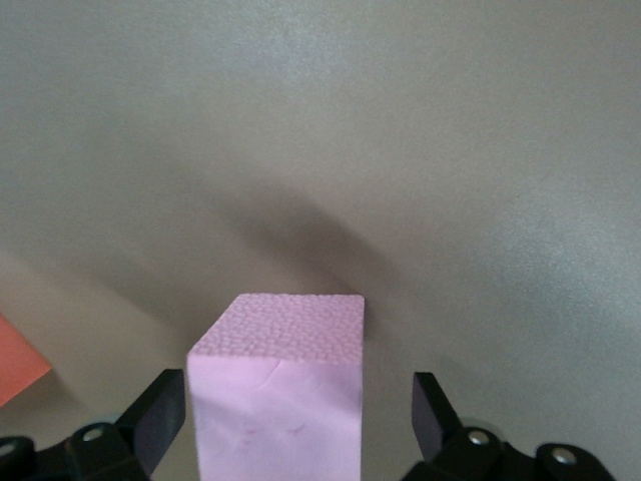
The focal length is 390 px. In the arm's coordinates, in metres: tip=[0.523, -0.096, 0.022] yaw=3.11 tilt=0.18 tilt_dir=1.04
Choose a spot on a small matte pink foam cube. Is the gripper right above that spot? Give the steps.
Small matte pink foam cube: at (274, 371)
Where the gripper would land: (299, 391)
Offset right in the image ≈ -0.003 m
Offset up in the image ≈ 0.029 m
Image right, in the arm's axes = (cos(yaw), sin(yaw)) = (cos(3.11), sin(3.11)) = (-1.000, 0.032)
Image up, in the arm's axes = (-sin(yaw), cos(yaw)) = (-0.032, -1.000)
Move = offset right × image right + offset up × image up = -0.003 × (-1.000, 0.032) + 0.029 × (-0.032, -1.000) = (0.002, -0.029) m
New position = tip + move = (0.523, -0.096) + (0.002, -0.029) = (0.525, -0.125) m
Distance to move = √(0.002² + (-0.029)²) = 0.029 m
Lined up (within 0.02 m)? 0.029 ≥ 0.02, so no
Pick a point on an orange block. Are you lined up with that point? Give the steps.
Orange block: at (23, 365)
Where the gripper would land: (299, 391)
Offset right in the image ≈ -0.147 m
Offset up in the image ≈ -0.005 m, after correcting for the viewing angle (in raw pixels, the point is above the landing spot)
Image right, in the arm's axes = (cos(yaw), sin(yaw)) = (cos(3.11), sin(3.11)) = (-1.000, 0.032)
Image up, in the arm's axes = (-sin(yaw), cos(yaw)) = (-0.032, -1.000)
Move = offset right × image right + offset up × image up = -0.147 × (-1.000, 0.032) + (-0.005) × (-0.032, -1.000) = (0.147, 0.000) m
New position = tip + move = (0.523, -0.096) + (0.147, 0.000) = (0.670, -0.096) m
Distance to move = √(0.147² + 0.000²) = 0.147 m
Lined up (within 0.02 m)? 0.147 ≥ 0.02, so no
